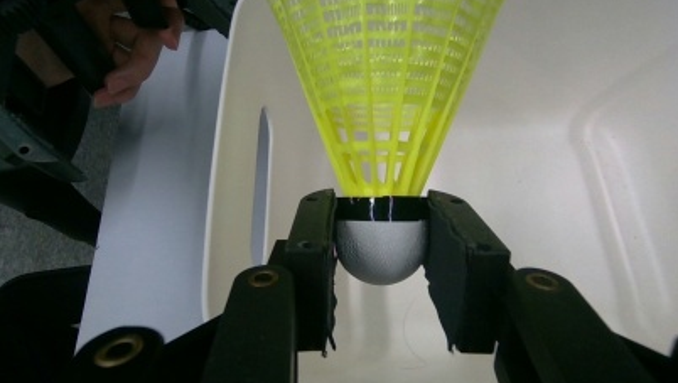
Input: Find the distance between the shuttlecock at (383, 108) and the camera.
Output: It's 80 mm away.
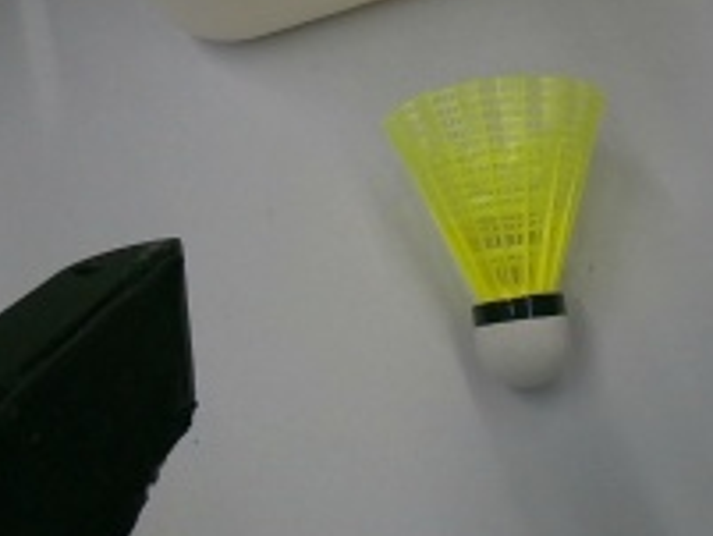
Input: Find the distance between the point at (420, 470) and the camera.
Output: It's 219 mm away.
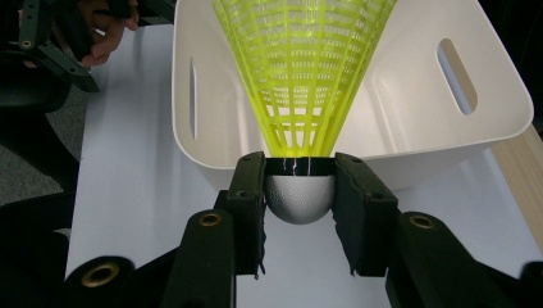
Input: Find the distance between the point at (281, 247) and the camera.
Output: It's 300 mm away.
